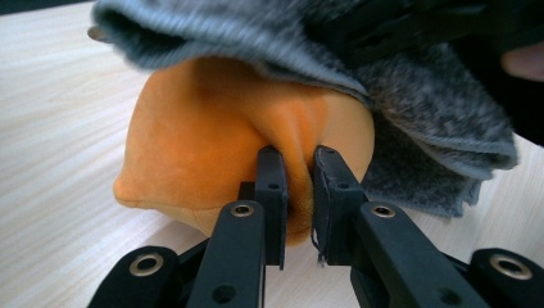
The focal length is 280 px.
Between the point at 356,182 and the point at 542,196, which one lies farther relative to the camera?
the point at 542,196

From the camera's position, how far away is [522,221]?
0.752 ft

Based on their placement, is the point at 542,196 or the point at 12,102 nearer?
the point at 12,102

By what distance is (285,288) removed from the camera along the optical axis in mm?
168

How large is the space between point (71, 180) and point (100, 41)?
0.194 m

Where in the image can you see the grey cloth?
(409,109)

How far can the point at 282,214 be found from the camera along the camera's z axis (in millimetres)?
78

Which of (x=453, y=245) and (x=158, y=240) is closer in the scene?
(x=158, y=240)

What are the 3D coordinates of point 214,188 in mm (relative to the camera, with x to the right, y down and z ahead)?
(-21, 13, 105)

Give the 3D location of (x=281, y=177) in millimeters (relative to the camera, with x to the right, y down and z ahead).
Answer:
(3, 7, 83)

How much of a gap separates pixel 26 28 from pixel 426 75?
0.394m

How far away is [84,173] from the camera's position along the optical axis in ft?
0.644

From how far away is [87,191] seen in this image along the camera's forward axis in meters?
0.188

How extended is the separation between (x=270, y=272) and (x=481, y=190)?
206 mm

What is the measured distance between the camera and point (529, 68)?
0.270 feet

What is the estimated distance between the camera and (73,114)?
0.757ft

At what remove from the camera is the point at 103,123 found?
0.753 ft

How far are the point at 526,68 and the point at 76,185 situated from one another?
0.241 meters
